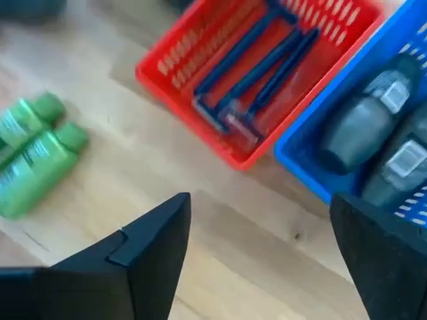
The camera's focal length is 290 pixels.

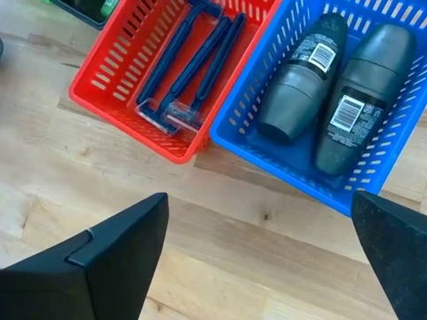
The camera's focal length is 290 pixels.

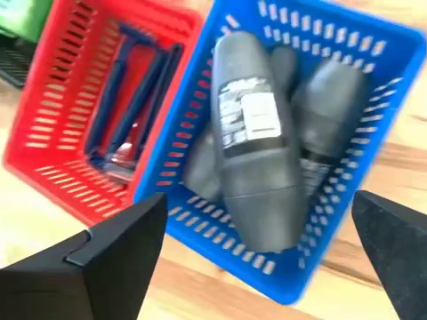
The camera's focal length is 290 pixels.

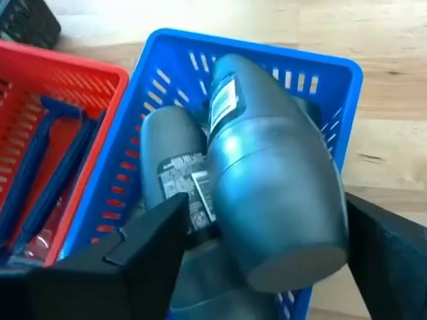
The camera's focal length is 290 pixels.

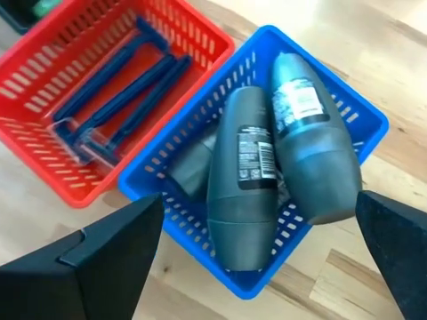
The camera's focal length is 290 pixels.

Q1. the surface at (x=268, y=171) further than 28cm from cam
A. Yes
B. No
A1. B

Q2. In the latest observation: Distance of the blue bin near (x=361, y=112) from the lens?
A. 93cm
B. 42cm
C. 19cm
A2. C

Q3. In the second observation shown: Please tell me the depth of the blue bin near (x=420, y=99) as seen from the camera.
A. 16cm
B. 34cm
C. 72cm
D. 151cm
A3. A

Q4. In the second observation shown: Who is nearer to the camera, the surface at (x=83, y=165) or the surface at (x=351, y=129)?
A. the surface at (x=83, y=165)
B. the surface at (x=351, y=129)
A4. B

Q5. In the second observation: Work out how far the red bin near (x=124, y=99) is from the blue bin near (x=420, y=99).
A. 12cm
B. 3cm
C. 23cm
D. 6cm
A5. C

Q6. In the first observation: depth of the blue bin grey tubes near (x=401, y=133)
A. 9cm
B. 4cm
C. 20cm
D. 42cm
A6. C

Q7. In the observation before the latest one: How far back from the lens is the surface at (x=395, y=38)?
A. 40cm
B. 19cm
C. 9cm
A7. B

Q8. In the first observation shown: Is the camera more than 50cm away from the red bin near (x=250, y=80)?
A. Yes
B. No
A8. B

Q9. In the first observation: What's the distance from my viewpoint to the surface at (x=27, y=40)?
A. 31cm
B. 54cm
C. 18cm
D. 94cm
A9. A

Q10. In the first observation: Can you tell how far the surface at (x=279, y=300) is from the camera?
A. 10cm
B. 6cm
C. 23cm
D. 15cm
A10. C

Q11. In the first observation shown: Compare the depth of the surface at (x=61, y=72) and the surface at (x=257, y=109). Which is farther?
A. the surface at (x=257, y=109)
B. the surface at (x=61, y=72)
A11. B

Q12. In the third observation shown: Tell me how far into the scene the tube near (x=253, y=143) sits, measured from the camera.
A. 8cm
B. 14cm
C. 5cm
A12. B

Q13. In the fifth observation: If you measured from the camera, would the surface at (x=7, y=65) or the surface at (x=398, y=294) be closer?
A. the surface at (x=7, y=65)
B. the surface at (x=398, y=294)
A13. B

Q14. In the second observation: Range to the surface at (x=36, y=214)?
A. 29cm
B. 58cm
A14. A

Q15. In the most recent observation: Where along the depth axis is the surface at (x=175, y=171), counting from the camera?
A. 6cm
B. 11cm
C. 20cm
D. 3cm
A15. C

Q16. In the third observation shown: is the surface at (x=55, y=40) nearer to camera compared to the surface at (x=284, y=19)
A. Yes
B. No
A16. B

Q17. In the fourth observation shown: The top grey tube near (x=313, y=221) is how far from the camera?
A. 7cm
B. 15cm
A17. A

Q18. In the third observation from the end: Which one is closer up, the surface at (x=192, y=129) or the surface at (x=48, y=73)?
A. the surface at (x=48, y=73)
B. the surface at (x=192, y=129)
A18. B

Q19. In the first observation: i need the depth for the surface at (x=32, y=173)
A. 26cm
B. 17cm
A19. A

